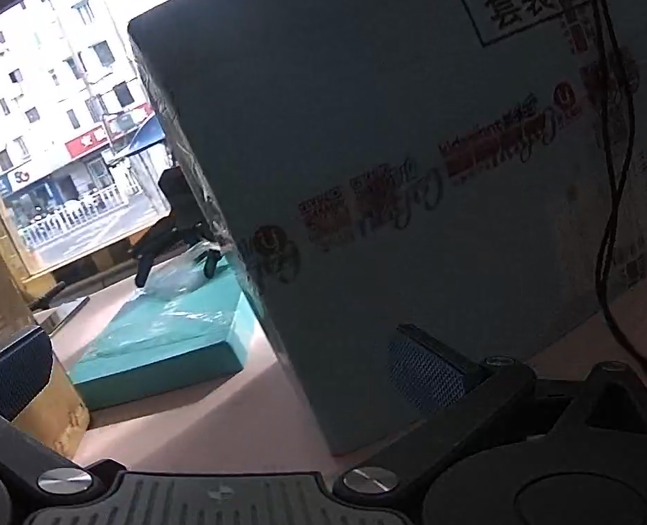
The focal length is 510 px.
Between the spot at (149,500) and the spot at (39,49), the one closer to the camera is the spot at (149,500).
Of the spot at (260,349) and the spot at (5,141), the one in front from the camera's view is the spot at (260,349).
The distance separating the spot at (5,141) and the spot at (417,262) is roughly 374.1 centimeters.
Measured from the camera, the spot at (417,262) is 28.8 centimeters away.
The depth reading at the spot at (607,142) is 29.3 centimeters.
